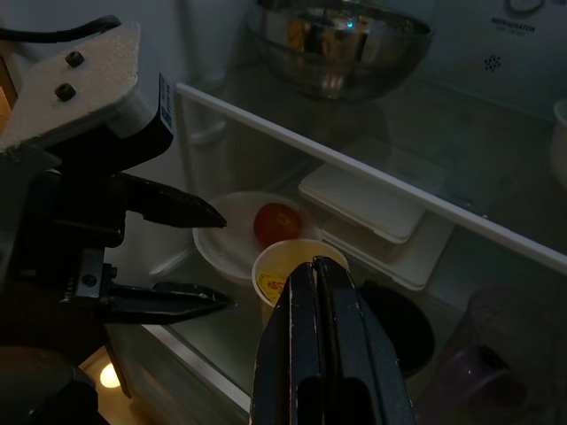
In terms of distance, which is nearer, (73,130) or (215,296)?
(73,130)

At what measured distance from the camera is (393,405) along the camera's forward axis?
0.064 meters

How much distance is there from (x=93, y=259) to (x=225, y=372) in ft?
0.813

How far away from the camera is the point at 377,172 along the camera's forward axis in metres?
0.293

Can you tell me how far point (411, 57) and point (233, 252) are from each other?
0.904 ft

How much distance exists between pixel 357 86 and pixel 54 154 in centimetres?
25.2

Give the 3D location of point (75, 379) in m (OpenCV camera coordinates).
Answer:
(-0.211, 0.173, 0.359)

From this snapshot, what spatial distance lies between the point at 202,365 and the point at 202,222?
174 millimetres

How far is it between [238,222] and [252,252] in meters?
0.046

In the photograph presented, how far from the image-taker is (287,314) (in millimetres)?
82

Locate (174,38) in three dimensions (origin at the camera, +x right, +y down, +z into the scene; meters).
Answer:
(-0.094, -0.147, 0.305)

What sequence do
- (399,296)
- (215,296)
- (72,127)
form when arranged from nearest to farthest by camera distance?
(72,127), (215,296), (399,296)

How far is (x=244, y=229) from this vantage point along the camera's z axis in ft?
1.467

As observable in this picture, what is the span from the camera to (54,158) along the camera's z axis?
0.118 metres

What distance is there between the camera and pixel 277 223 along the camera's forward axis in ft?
1.404

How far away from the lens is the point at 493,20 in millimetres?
388

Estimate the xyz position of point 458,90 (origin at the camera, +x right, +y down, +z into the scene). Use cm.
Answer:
(21.8, -14.8, 44.4)

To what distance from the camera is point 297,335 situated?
0.242ft

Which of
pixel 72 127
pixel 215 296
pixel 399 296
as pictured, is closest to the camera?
pixel 72 127

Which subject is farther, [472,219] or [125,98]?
[472,219]

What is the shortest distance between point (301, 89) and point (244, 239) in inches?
7.73

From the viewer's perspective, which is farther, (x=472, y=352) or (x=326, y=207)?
(x=326, y=207)

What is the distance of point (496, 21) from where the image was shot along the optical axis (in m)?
0.387
